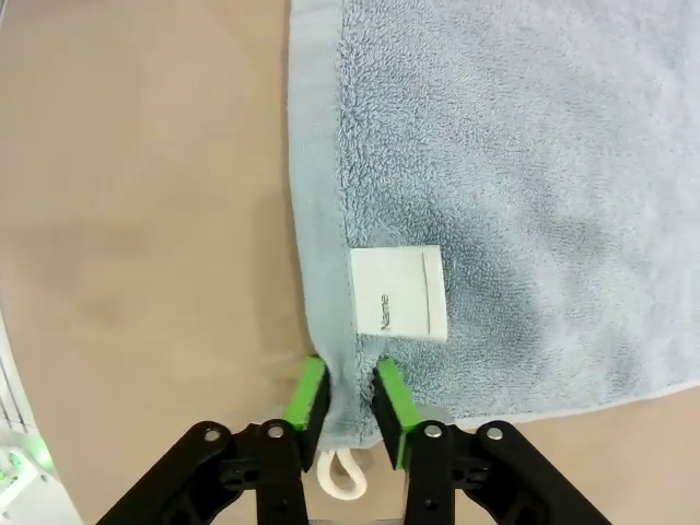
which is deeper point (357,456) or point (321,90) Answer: Point (357,456)
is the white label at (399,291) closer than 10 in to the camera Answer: Yes
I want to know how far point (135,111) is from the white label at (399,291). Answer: Approx. 4.7 in
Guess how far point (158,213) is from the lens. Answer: Approx. 5.3 in
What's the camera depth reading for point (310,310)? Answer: Approx. 5.6 in
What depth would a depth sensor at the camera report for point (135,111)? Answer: Approx. 4.9 in
